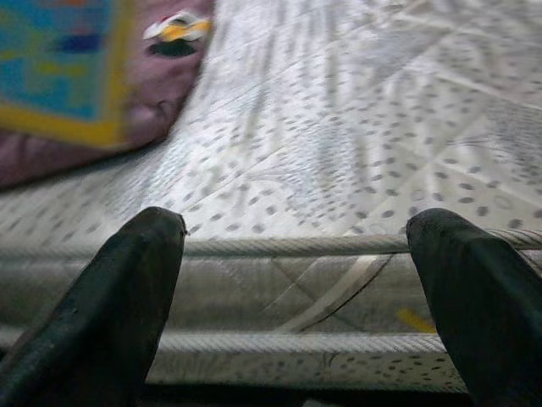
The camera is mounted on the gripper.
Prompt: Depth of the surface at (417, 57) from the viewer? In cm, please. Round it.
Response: 35cm

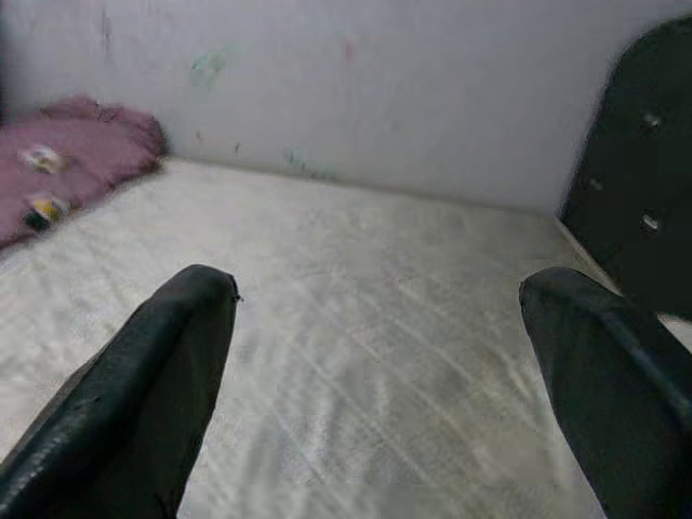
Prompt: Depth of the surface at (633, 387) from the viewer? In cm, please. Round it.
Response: 7cm

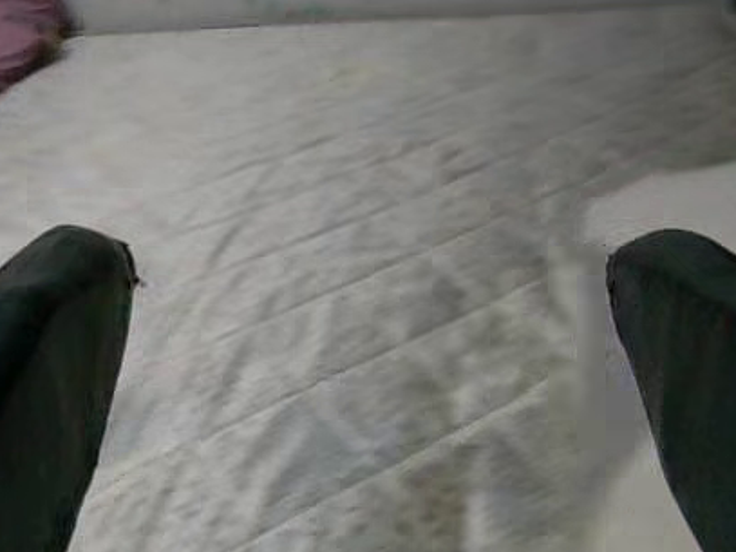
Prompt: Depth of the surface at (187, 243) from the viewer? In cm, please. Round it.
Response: 77cm

